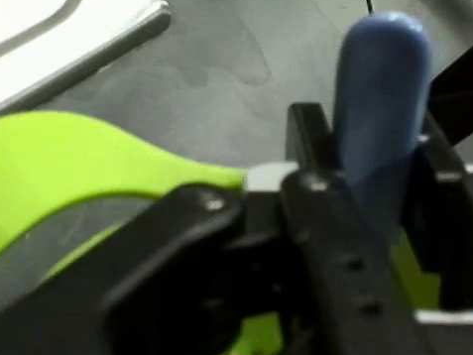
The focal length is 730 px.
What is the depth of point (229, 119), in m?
0.29
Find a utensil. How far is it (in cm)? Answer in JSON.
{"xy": [384, 70], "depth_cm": 14.2}
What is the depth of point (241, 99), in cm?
29.3
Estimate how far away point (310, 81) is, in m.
0.31
